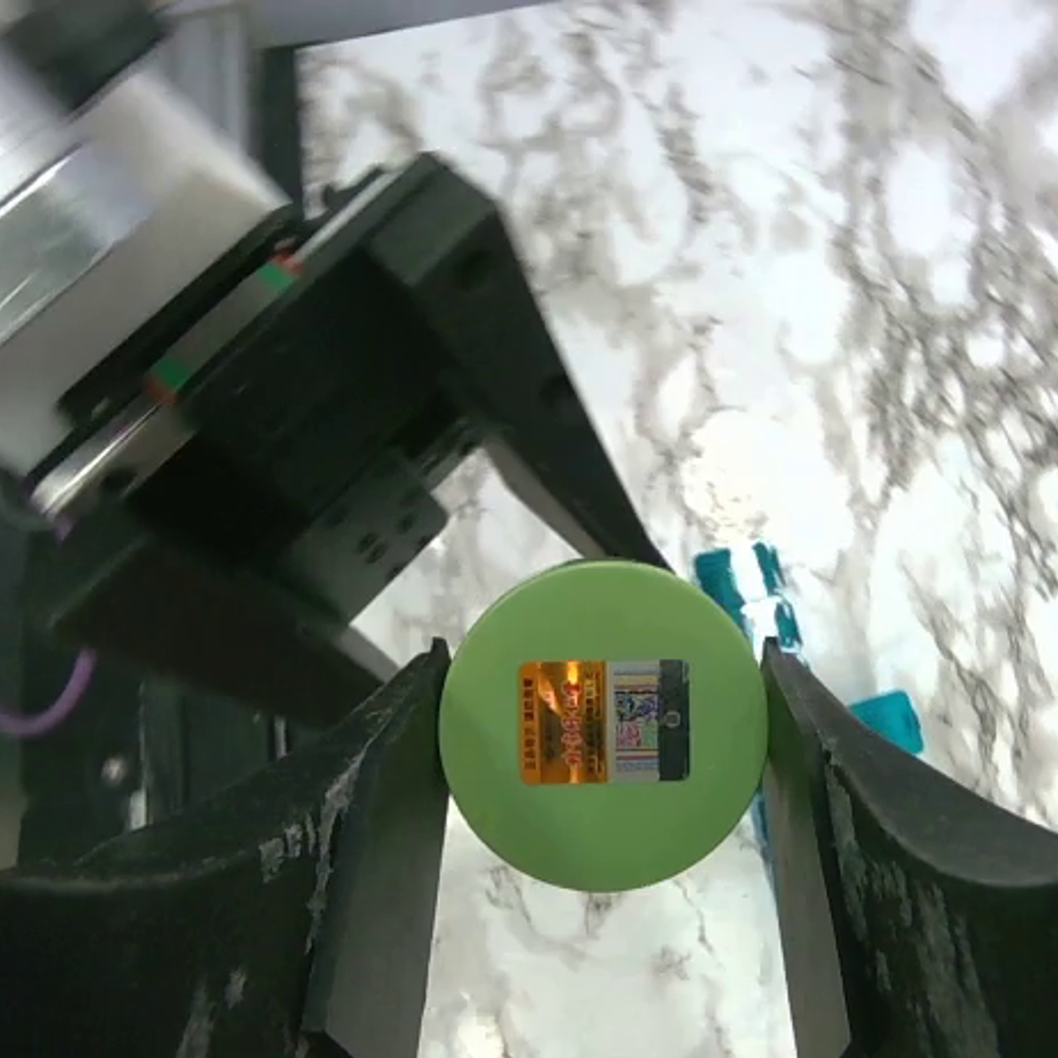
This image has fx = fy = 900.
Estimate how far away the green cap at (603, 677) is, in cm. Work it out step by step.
Actual size: about 4.8 cm
Opposite edges: (603, 562), (603, 889)
Size in pixels = 889 - 562 = 327 px
Depth = focal length * actual size / size in pixels = 900 * 4.8 / 327 = 13.2 cm
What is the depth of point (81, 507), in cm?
14.1
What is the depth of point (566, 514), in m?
0.19
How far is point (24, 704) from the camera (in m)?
0.45
